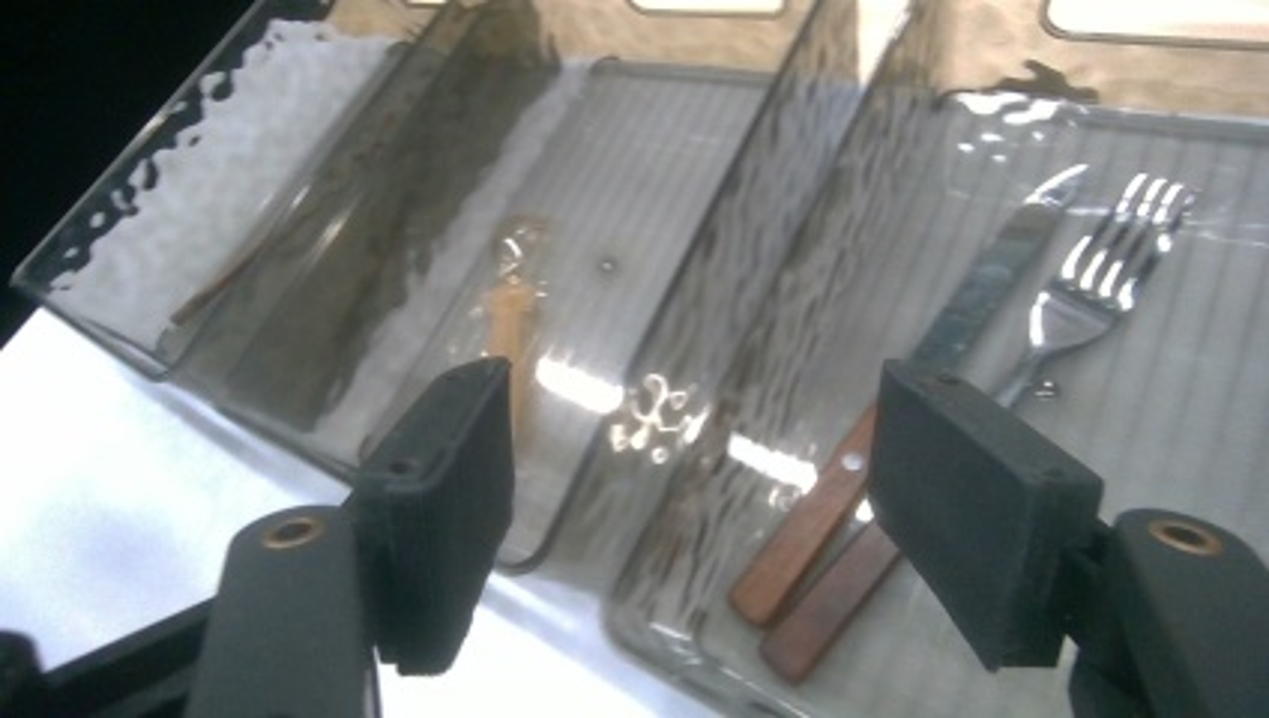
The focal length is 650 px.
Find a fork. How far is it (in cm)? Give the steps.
Position in the image: (1084, 297)
Endpoints: (1061, 266), (1120, 317)
Size in the image = sqrt((1120 - 1061)^2 + (317 - 266)^2) = 78 px
Actual size ≈ 2.6 cm
Distance = focal length * actual size / size in the image = 650 * 2.6 / 78 = 21.7 cm
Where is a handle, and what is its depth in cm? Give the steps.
Position in the image: (764, 587)
Endpoints: (799, 503), (837, 532)
Size in the image = sqrt((837 - 799)^2 + (532 - 503)^2) = 48 px
Actual size ≈ 1.5 cm
Distance = focal length * actual size / size in the image = 650 * 1.5 / 48 = 20.3 cm
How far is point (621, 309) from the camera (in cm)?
28.6
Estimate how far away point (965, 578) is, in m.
0.077
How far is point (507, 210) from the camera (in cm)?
33.5
